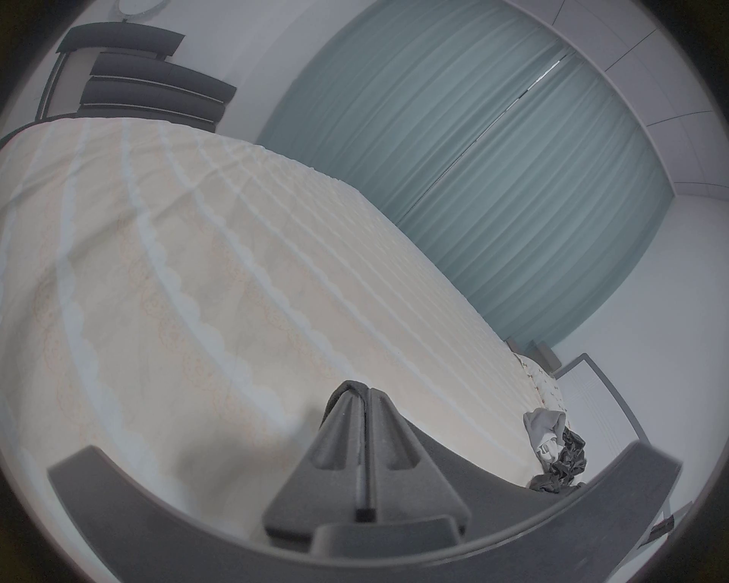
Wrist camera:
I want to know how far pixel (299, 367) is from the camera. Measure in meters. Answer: about 0.149 m
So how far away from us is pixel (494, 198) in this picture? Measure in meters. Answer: about 1.171 m
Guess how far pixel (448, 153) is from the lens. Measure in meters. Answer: about 1.169 m
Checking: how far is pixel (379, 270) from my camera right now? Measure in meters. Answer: about 0.421 m
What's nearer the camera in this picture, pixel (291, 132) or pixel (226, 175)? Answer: pixel (226, 175)
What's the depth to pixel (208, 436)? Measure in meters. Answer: about 0.075 m
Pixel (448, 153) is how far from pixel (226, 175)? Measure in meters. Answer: about 1.474 m
